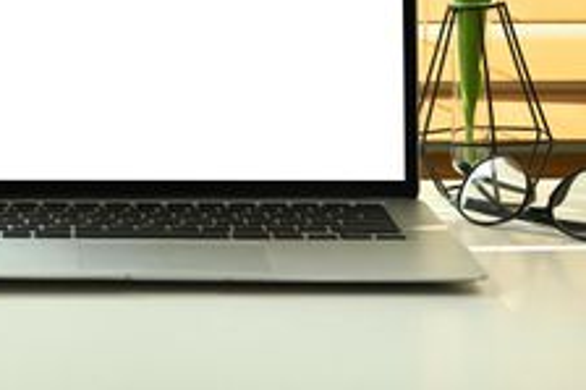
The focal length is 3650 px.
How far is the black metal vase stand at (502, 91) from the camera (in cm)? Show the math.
Opposite edges: (452, 4), (452, 182)
Physical size ≈ 10.6 cm
Size in pixels = 182 − 4 = 178 px
Distance from the camera = focal length × physical size ÷ size in pixels = 3650 × 10.6 ÷ 178 = 217.4 cm
